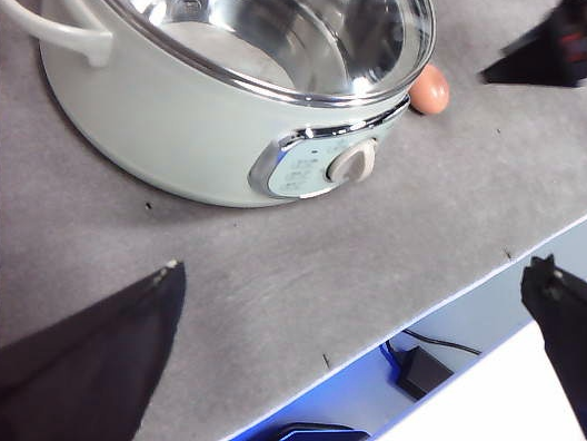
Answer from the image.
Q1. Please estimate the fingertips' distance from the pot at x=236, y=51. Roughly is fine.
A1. 338 millimetres

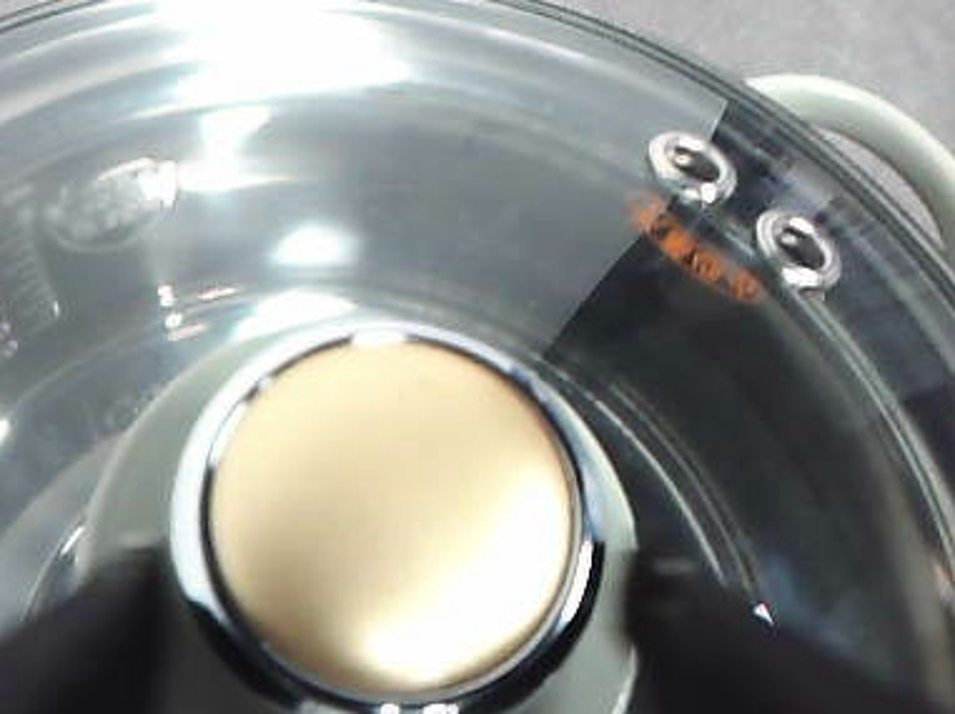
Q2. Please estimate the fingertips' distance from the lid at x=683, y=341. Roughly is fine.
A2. 101 millimetres

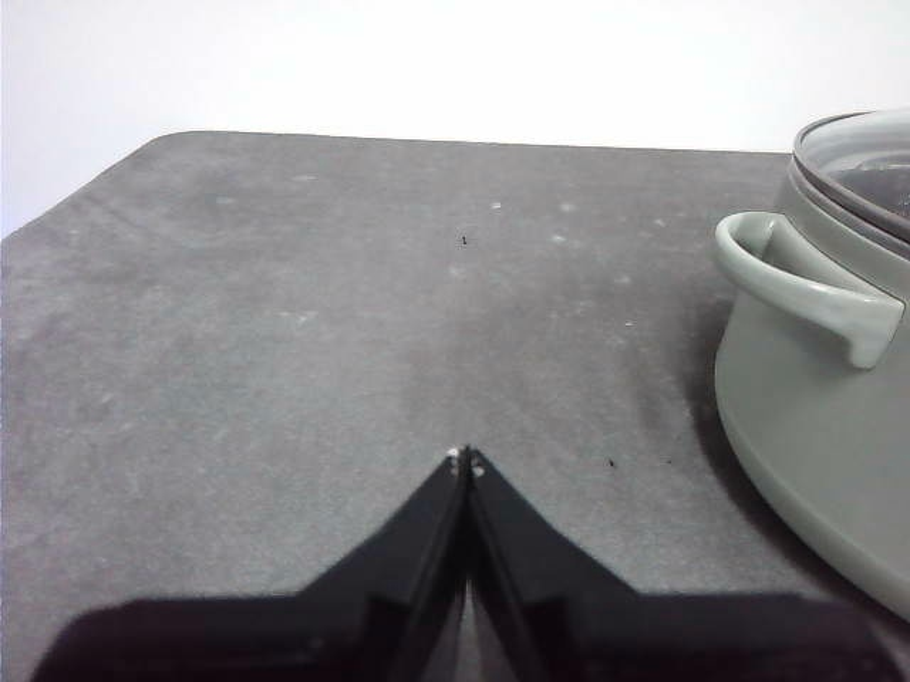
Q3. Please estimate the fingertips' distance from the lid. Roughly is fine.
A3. 267 millimetres

